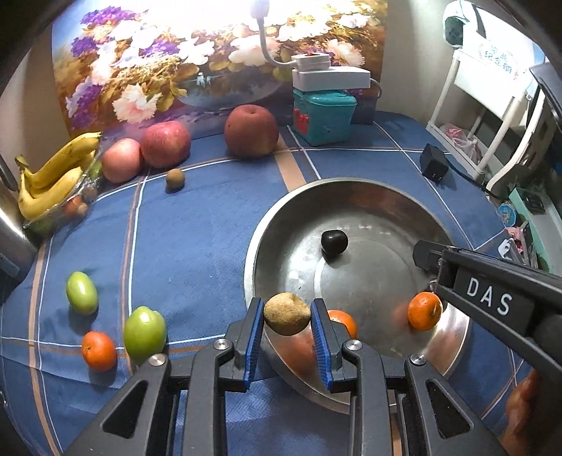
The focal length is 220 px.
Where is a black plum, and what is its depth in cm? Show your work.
Pixel: (334, 242)
Edge pixels: (320, 243), (348, 243)
Apparent span = 348 − 320 = 28 px
Physical span ≈ 2.6 cm
Distance from the camera = focal length × physical span ÷ apparent span = 220 × 2.6 ÷ 28 = 20.4 cm
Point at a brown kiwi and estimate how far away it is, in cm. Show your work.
Pixel: (286, 313)
Edge pixels: (269, 298), (303, 329)
Apparent span = √((303 − 269)² + (329 − 298)²) = 46 px
Physical span ≈ 2.5 cm
Distance from the camera = focal length × physical span ÷ apparent span = 220 × 2.5 ÷ 46 = 12.0 cm
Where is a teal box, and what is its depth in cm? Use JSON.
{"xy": [323, 116], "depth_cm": 25.8}
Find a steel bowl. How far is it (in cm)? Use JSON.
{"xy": [267, 225], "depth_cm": 18.4}
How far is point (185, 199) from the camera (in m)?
0.235
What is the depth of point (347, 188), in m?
0.224
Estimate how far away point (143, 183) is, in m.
0.248
